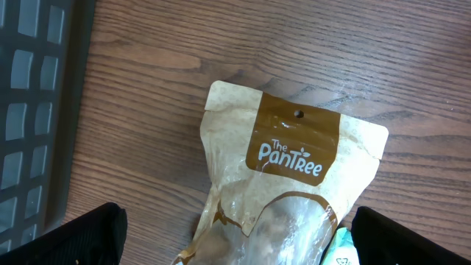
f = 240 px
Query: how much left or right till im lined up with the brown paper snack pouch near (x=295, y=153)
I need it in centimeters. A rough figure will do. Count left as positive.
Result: -5
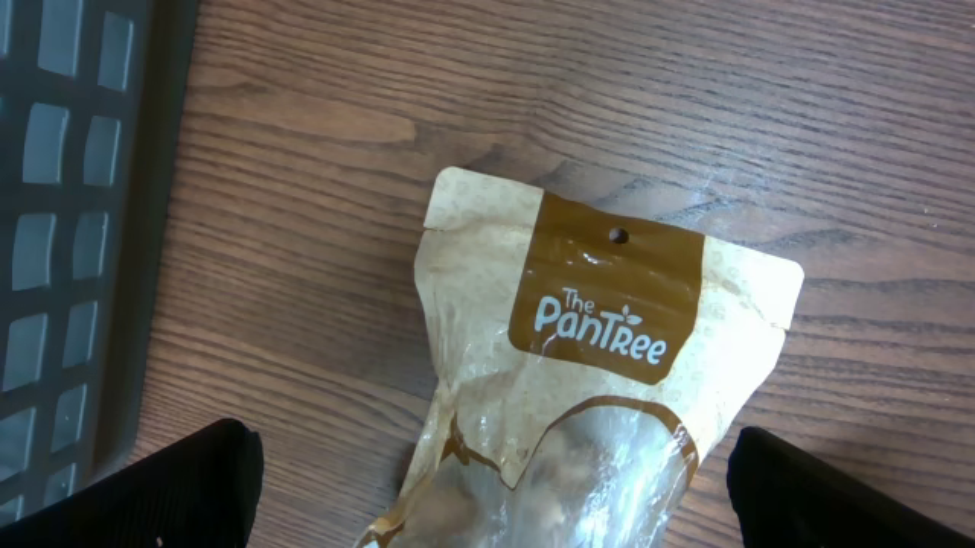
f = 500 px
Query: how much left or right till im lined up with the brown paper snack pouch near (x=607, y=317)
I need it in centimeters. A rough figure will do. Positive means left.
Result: -4
